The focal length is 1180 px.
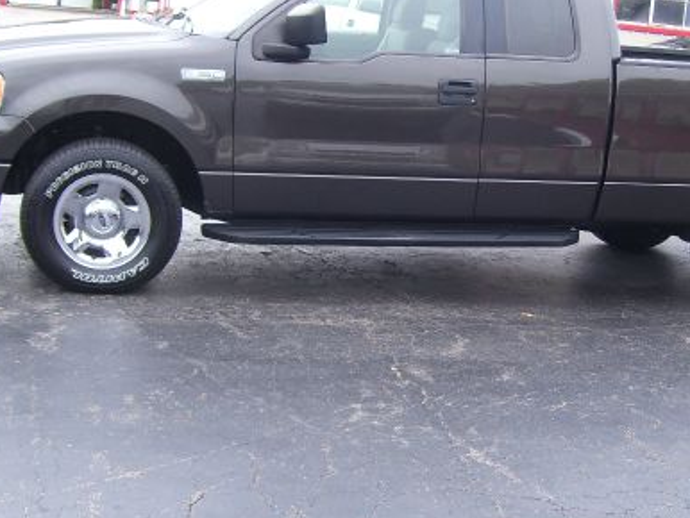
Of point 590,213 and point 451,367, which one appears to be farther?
point 590,213

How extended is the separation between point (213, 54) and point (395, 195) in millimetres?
1244

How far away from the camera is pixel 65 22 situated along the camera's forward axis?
7112 mm

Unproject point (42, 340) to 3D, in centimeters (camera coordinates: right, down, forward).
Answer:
(-142, 38, 571)

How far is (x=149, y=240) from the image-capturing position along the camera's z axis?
6.40 metres

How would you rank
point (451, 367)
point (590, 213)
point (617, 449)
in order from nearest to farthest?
point (617, 449) < point (451, 367) < point (590, 213)

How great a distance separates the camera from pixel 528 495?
4.31 metres

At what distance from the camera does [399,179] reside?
6.50 m

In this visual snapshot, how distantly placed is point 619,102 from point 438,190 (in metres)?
1.17

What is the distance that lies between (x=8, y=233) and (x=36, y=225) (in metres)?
1.71

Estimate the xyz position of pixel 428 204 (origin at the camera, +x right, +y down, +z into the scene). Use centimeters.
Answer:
(46, -31, 659)

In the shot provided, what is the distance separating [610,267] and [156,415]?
429 centimetres

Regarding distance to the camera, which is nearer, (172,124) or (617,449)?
(617,449)

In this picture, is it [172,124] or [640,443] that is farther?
[172,124]

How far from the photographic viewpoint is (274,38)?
20.9ft

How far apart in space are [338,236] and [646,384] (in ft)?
6.10

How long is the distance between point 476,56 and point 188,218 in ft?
10.8

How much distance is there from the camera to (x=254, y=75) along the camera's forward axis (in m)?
6.32

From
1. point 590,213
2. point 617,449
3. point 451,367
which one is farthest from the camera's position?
point 590,213

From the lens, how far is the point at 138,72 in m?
6.25

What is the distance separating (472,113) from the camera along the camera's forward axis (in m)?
6.51

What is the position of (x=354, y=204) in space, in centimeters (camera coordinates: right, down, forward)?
(5, -30, 651)

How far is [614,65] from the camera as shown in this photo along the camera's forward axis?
6.66 m
